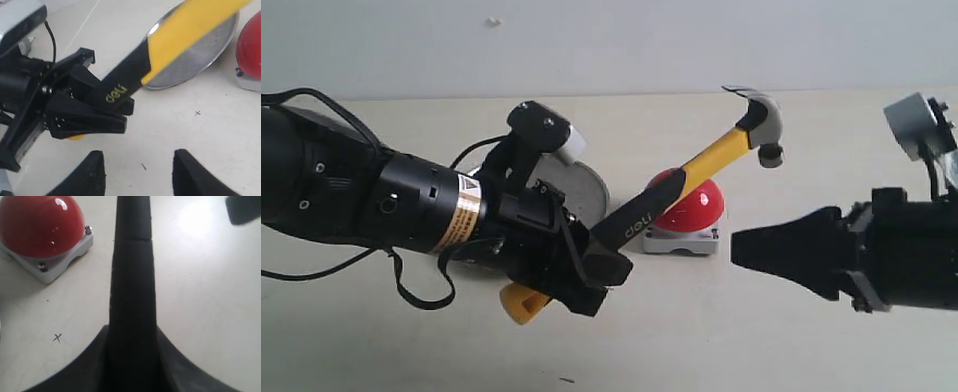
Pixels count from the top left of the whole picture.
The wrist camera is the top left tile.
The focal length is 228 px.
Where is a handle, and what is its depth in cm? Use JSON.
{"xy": [188, 25], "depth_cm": 14.4}
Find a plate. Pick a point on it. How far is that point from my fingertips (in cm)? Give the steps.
Where the fingertips would meet: at (139, 166), depth ≈ 12.0 cm
Plate: at (207, 53), depth ≈ 35.5 cm
Forward = object depth - fingertip depth = 35.5 - 12.0 = 23.5 cm
Right of the fingertips ≈ 10.7 cm
Down from the fingertips ≈ -10.9 cm
Total distance = sqrt(forward^2 + right^2 + down^2) = sqrt(23.5^2 + 10.7^2 + (-10.9)^2) = 28.0 cm
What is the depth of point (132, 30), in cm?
58.7
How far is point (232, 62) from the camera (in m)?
0.32
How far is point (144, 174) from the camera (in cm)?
31.5
